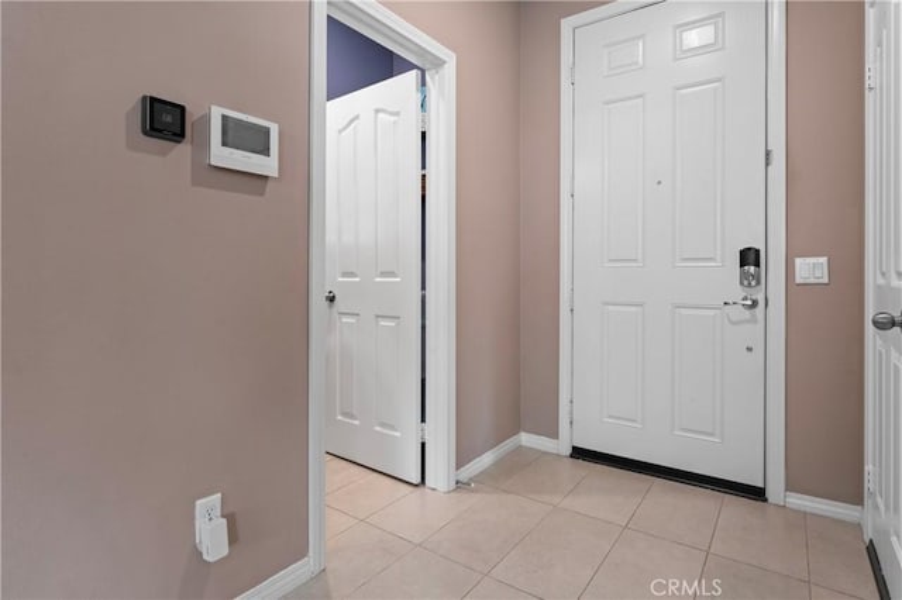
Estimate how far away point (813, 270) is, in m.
2.00
